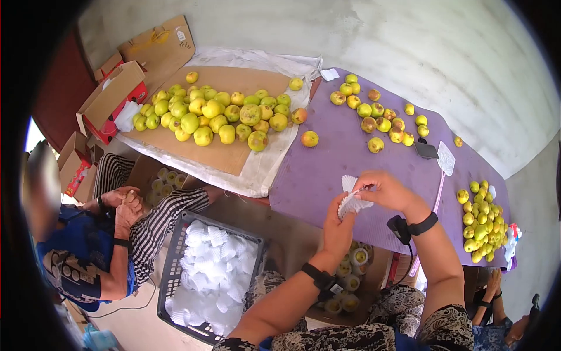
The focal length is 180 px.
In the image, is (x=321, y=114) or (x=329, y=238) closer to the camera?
(x=329, y=238)

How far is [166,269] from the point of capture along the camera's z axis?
47.5 centimetres

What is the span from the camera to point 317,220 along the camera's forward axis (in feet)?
1.622

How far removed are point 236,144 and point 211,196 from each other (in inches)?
11.55

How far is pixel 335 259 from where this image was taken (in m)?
0.335

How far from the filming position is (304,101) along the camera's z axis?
70.0 cm

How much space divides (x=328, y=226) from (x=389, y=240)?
0.256m

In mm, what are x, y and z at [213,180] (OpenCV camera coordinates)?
(-256, -4, 504)

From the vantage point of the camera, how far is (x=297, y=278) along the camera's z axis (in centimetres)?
32.4

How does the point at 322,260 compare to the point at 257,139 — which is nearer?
the point at 322,260

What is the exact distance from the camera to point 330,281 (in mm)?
337

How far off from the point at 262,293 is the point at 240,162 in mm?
390

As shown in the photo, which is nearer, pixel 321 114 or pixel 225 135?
pixel 225 135

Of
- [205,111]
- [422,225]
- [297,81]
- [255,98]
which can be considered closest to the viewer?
[422,225]

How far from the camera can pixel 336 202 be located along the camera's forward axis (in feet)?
1.257

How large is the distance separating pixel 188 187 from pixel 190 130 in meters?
0.290

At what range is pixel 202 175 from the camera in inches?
19.82

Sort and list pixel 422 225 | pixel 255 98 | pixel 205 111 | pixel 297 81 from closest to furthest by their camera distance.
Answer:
pixel 422 225 < pixel 205 111 < pixel 255 98 < pixel 297 81

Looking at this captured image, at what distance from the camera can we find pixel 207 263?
59.8 centimetres

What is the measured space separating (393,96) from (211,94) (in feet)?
2.960

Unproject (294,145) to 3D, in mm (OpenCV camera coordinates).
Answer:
(-9, -119, 587)

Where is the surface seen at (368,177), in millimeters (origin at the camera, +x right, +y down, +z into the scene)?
(140, -8, 336)

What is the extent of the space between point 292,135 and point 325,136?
0.118 metres
